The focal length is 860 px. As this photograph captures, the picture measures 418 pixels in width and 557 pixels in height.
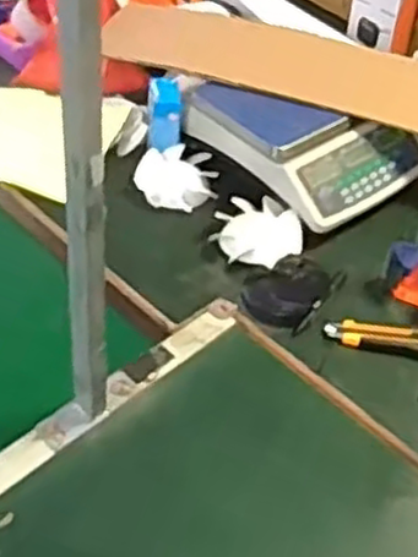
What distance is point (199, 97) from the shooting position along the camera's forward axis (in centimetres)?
117.2

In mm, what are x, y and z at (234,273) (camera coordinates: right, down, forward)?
(33, -8, 1071)

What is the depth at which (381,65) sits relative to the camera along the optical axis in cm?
123.6

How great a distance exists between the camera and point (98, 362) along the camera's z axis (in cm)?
85.8

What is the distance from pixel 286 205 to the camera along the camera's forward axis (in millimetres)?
1101

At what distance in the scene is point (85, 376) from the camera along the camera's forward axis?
0.866 metres

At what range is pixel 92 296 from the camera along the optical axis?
785mm

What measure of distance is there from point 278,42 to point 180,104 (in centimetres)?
22.7

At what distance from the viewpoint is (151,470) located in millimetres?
846

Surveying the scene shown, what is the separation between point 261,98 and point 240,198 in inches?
5.44

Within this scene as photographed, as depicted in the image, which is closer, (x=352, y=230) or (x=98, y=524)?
(x=98, y=524)

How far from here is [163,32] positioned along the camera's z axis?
1.300m

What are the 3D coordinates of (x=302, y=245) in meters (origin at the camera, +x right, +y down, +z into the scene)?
(0.117, -0.042, 1.073)

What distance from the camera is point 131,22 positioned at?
129.9 cm

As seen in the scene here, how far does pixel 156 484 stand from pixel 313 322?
0.278 m

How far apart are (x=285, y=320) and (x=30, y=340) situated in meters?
0.418

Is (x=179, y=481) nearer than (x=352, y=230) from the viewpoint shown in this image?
Yes

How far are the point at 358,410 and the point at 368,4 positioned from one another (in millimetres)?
739

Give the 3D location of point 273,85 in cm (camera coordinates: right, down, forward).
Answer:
(9.8, -29.1, 126.1)

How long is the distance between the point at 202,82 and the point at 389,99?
27.9cm
